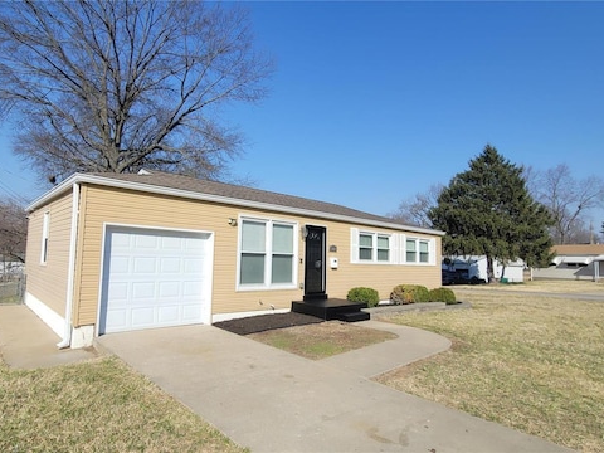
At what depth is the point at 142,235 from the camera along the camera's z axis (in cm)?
737

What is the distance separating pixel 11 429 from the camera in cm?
337

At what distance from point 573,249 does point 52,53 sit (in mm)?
52184

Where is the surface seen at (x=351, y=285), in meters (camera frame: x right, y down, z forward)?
(1.49, 1.81, 12.12)

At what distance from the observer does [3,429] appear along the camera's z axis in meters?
3.36

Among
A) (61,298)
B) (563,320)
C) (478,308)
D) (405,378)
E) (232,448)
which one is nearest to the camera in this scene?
(232,448)

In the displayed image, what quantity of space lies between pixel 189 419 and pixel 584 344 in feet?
27.9

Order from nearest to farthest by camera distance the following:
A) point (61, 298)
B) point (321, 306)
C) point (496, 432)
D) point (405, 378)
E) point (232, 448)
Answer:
1. point (232, 448)
2. point (496, 432)
3. point (405, 378)
4. point (61, 298)
5. point (321, 306)

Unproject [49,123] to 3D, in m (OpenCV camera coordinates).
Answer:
(-13.39, -5.44, 19.20)

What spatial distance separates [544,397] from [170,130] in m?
20.8

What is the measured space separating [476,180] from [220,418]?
115 feet

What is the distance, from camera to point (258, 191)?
495 inches

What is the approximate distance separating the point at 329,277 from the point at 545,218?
2941 cm

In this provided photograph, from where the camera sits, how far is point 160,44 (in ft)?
64.0

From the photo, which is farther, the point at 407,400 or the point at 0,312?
the point at 0,312

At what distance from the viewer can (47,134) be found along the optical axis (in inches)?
758

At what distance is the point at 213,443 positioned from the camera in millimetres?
3280

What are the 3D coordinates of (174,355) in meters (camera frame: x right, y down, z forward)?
(-1.98, 2.00, 5.79)

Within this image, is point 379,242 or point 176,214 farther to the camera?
point 379,242

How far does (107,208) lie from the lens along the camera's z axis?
6812 mm

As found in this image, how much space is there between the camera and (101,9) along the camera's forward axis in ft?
59.5

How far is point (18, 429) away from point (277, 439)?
96.2 inches

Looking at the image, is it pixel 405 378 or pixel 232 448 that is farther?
pixel 405 378
